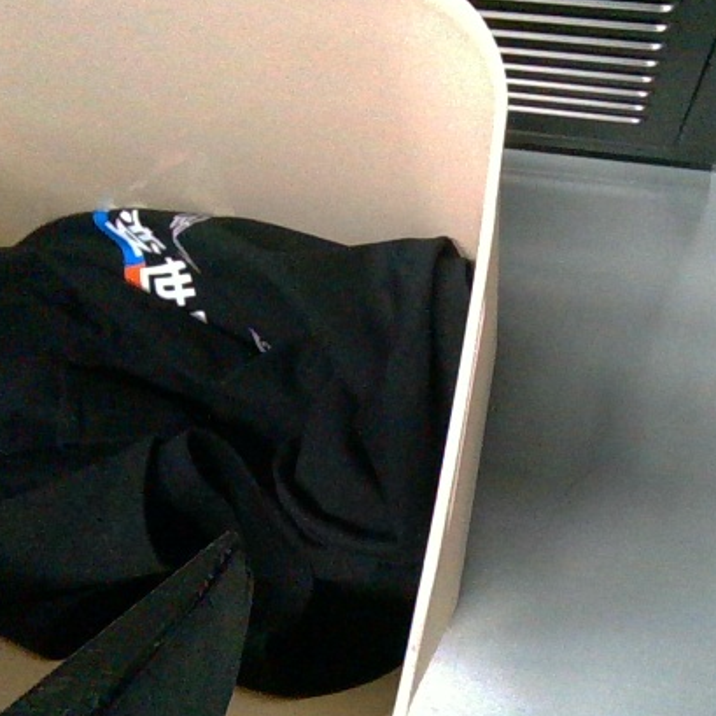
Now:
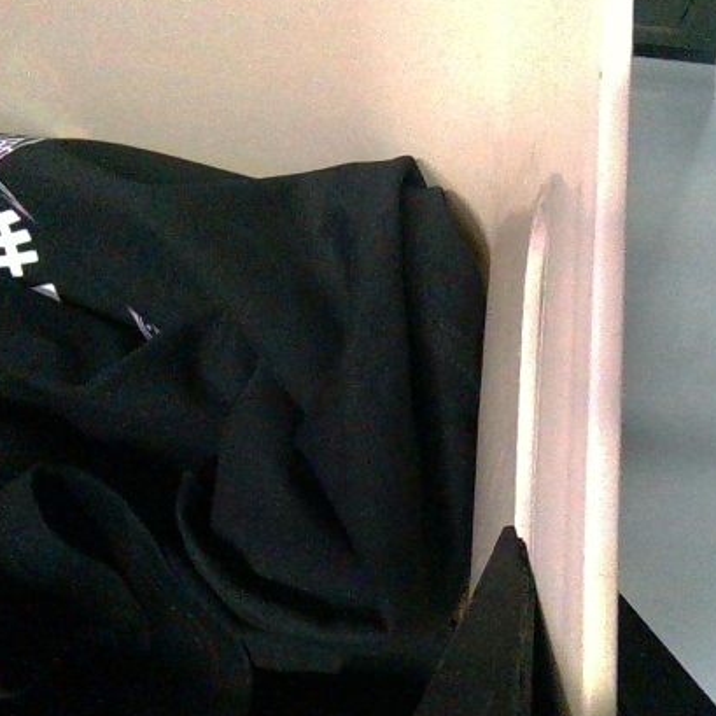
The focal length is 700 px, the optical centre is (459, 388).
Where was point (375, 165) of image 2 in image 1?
[424, 241]
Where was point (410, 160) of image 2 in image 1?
[446, 239]
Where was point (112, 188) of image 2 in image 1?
[254, 252]
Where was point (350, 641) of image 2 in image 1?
[385, 550]
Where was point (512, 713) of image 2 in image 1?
on the gripper
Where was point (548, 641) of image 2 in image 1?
on the gripper
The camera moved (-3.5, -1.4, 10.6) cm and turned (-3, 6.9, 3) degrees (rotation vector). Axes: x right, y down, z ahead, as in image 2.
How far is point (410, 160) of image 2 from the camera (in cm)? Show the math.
In image 1: (446, 239)
Lens distortion: small
With the camera's turn undone = (446, 239) rotated by (3, -6.9, -3) degrees = (351, 202)
Parallax in x = 351 - 410 = -59 px
Pixels from centre = 351 - 459 = -108 px
Depth = (focal length * move right - pixels from centre * move ahead) / parallax = (700 * (-3.5) - (-108) * 10.6) / (-59) = (-2450 - (-1144.8)) / (-59) = -1305.2 / (-59) = 22.1 cm
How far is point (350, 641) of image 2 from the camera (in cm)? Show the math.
In image 1: (385, 550)
Lens distortion: small
With the camera's turn undone = (385, 550) rotated by (3, -6.9, -3) degrees = (307, 520)
Parallax in y = 520 - 641 = -121 px
Pixels from centre = 520 - 388 = 132 px
Depth = (focal length * move down - pixels from centre * move ahead) / parallax = (700 * (-1.4) - 132 * 10.6) / (-121) = (-980 - 1399.2) / (-121) = -2379.2 / (-121) = 19.7 cm
